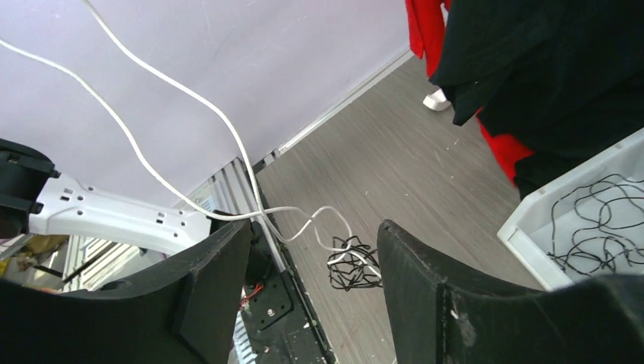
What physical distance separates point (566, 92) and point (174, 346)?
0.391 metres

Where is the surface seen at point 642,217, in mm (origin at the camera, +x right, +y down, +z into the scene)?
(356, 34, 356)

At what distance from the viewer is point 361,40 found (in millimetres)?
727

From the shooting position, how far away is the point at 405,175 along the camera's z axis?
21.35 inches

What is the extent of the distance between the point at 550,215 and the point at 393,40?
1.758 feet

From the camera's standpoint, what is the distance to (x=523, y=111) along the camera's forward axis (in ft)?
1.166

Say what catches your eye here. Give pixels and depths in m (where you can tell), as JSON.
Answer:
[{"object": "white cable", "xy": [241, 145]}, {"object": "white bin", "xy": [531, 220], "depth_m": 0.381}]

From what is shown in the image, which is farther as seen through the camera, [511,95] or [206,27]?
[206,27]

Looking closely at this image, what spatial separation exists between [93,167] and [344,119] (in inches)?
20.64

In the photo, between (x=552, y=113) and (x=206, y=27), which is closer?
(x=552, y=113)

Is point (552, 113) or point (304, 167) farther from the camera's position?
point (304, 167)

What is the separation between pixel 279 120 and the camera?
776mm

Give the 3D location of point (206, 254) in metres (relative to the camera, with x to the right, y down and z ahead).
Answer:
(-0.034, 0.021, 0.098)

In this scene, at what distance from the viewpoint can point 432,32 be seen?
41.8 centimetres

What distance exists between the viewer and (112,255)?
32.20 inches

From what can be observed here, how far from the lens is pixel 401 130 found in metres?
0.598

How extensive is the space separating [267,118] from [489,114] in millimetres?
496

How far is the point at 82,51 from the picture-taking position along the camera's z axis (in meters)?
0.538
